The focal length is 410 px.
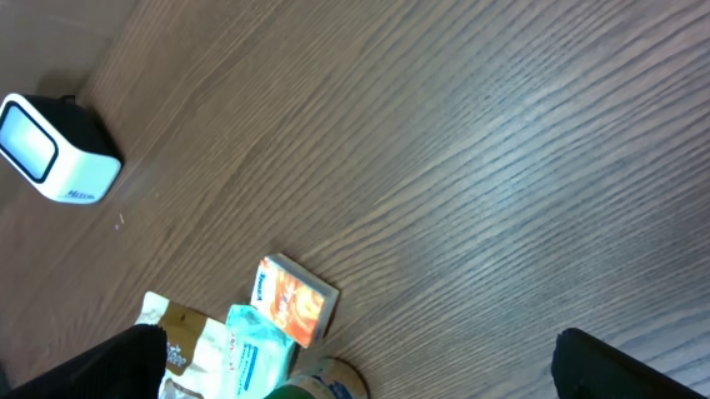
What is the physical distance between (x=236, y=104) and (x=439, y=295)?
27.4 centimetres

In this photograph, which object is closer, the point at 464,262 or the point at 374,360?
the point at 464,262

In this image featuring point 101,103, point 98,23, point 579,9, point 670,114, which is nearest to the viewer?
point 670,114

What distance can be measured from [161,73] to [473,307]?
425 mm

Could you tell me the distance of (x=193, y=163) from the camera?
454 mm

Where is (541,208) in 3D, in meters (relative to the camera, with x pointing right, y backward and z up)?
(0.129, -0.277, -0.006)

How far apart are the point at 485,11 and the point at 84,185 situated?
49.7 cm

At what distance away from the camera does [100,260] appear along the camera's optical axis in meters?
0.555

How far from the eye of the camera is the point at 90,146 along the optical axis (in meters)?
0.487

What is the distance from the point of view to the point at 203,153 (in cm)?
44.5

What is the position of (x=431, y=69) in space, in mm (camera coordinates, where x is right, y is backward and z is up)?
(60, -313, 101)

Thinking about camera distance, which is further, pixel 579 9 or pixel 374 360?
pixel 374 360

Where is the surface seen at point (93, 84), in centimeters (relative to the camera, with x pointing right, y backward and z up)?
(-35.2, -54.6, 15.5)

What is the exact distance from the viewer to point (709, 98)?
230mm

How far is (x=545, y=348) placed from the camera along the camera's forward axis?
279 millimetres

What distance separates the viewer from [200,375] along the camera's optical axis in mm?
433

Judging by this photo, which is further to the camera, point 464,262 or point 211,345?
point 211,345

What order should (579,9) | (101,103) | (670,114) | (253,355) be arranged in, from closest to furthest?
(670,114)
(579,9)
(253,355)
(101,103)

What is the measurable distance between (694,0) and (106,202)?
2.048 ft

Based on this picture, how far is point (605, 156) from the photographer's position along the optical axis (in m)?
0.257

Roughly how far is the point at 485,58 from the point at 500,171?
84 millimetres

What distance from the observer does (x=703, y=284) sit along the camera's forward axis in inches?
9.24

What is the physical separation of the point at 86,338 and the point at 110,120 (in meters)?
0.313
